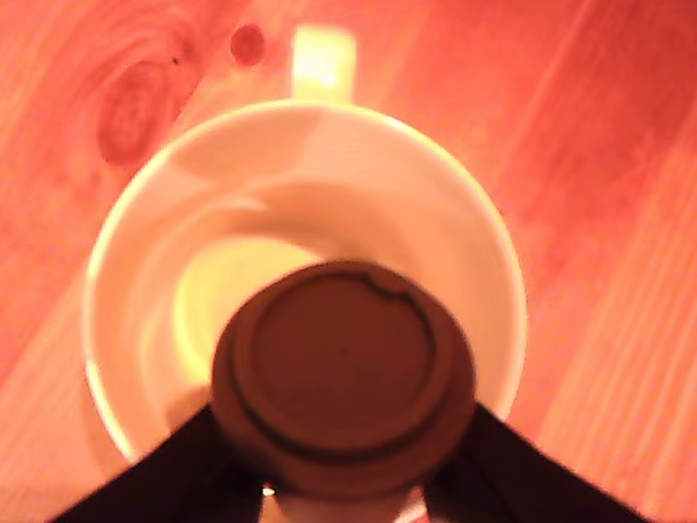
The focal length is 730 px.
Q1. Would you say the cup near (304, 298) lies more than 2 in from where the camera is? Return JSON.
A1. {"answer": true}

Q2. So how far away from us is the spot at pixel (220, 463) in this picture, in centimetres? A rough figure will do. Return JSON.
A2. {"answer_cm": 9}

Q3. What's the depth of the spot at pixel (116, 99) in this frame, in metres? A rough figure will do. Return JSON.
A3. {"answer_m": 0.21}

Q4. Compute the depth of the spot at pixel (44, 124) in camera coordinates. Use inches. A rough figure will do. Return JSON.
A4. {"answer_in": 8}

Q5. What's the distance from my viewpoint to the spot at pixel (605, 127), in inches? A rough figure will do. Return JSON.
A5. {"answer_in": 9}

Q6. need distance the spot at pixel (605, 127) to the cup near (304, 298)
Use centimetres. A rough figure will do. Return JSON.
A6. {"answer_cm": 16}

